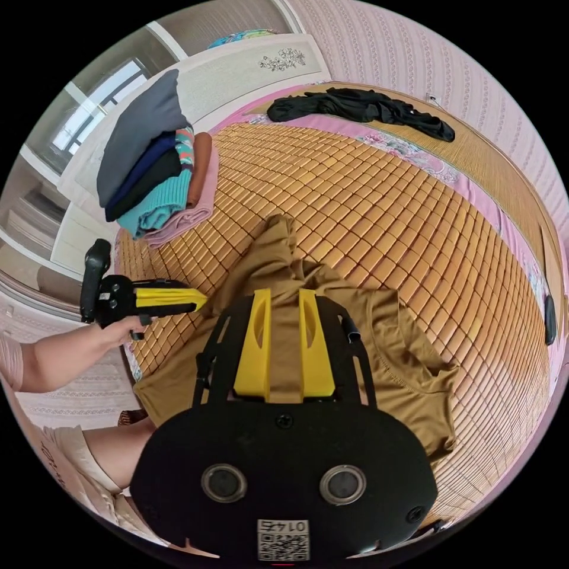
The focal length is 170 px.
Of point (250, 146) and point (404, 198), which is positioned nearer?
point (404, 198)

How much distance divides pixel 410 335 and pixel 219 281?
1.498ft

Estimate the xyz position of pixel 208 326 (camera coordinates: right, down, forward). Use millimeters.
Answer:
(-184, 92, 379)

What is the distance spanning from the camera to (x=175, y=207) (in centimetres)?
39.3

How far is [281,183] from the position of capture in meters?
0.447

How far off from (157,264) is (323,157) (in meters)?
0.701

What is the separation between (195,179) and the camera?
1.380 feet

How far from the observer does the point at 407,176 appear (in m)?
0.351

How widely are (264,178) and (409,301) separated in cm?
54.4

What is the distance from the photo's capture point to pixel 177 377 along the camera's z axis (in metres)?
0.370

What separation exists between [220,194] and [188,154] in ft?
0.612

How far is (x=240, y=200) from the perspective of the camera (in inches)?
18.83

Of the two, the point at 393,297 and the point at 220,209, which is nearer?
the point at 393,297

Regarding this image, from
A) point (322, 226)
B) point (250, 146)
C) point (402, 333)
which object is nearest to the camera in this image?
point (402, 333)

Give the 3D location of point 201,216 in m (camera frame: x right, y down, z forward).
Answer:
(-0.270, -0.240, 0.480)

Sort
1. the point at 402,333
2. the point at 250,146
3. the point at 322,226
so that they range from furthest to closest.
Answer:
the point at 250,146, the point at 322,226, the point at 402,333

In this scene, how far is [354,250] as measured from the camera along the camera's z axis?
0.343 meters

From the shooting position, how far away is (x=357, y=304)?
30.3 cm

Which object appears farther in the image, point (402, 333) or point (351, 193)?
point (351, 193)

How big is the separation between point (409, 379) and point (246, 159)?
34.51 inches

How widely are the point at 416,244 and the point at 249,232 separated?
1.388 ft

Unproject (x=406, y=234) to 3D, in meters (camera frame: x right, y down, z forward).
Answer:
(0.288, -0.127, 0.314)

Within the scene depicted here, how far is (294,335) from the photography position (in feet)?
1.059
